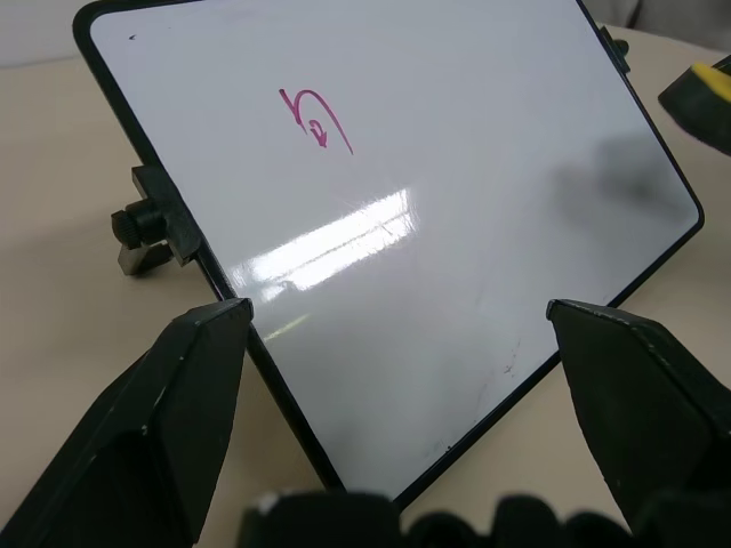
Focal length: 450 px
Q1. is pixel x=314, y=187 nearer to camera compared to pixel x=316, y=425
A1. no

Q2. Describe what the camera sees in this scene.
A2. A whiteboard with a black frame lies tilted on a light beige surface, with a small pinkish-red mark drawn on it and a bright reflection near its middle. Dark gripper fingers reach in from the lower left and lower right. A black and yellow object is partly visible at the upper right.

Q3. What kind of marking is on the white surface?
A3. A pinkish-red hand-drawn curved scribble

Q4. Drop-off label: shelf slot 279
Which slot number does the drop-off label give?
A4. Slot 279

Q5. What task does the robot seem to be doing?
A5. It seems to be working at a whiteboard, perhaps to wipe off or draw a mark.

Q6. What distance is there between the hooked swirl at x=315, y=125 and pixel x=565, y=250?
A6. Somewhere around 13.2 centimetres.

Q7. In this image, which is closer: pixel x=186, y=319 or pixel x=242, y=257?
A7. Pixel x=186, y=319 is the nearer one.

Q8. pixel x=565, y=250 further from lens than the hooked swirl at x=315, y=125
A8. yes

